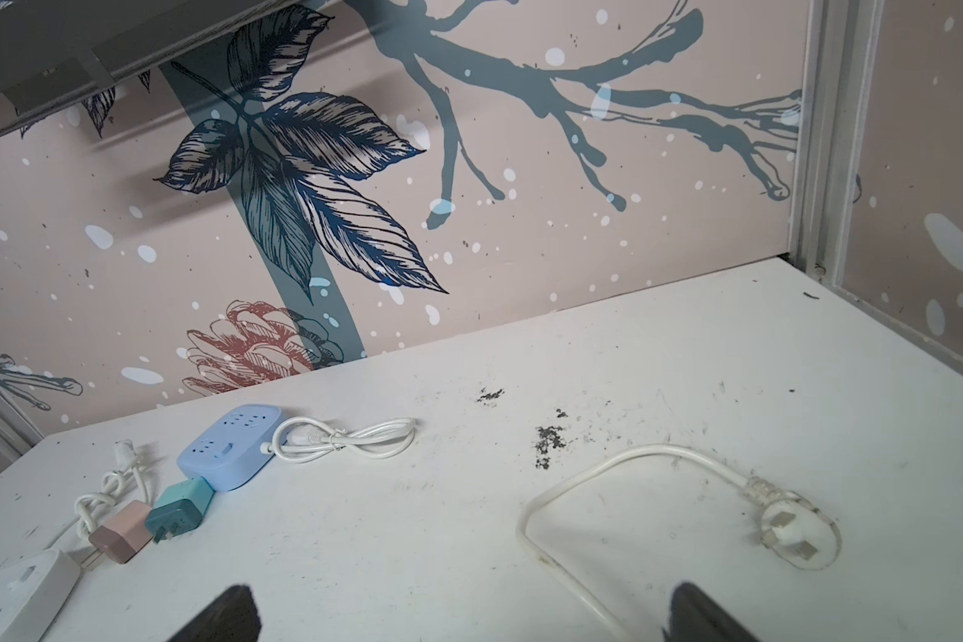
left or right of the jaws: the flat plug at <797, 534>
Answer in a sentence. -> Horizontally, the flat plug at <797, 534> is offset from the gripper to the right.
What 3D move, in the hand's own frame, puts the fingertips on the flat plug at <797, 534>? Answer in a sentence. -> In the gripper's own frame, the offset from the fingertips to the flat plug at <797, 534> is 0.176 m right, 0.083 m down and 0.093 m forward.
